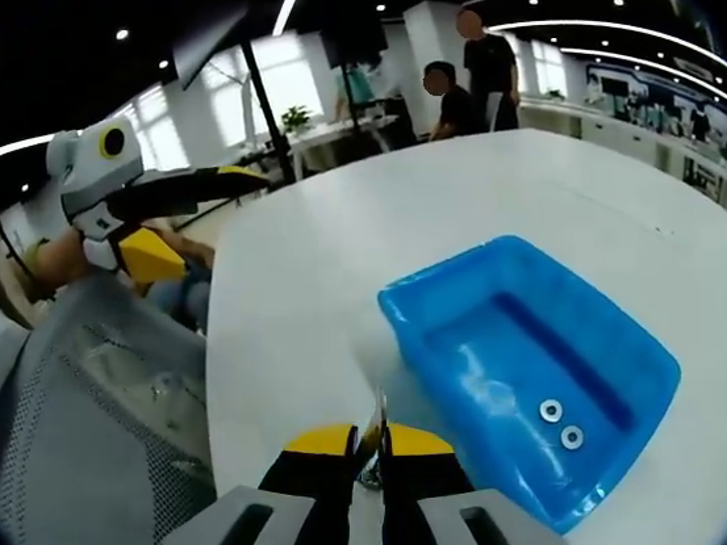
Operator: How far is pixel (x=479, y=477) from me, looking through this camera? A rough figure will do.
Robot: 11 cm
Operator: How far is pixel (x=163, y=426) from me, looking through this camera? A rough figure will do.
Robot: 16 cm
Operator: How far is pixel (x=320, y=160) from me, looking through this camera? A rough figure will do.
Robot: 290 cm
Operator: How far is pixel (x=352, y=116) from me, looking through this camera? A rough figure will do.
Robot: 164 cm
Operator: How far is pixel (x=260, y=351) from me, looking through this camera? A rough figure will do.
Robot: 23 cm
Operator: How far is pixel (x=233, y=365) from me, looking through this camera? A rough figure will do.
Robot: 22 cm
